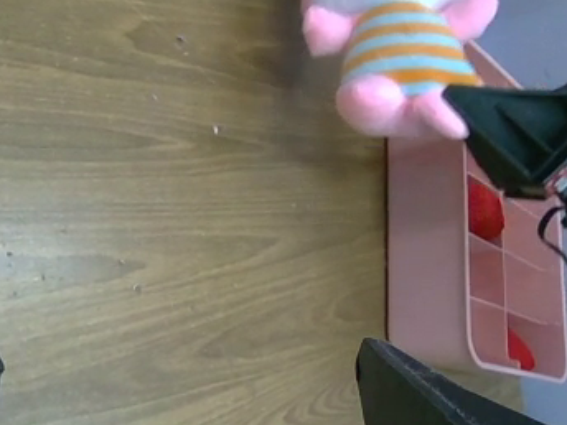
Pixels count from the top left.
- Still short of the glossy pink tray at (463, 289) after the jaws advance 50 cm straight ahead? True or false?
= False.
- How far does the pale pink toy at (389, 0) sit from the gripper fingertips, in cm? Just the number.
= 38.4
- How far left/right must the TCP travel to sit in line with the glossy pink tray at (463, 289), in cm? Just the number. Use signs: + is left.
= -22.5
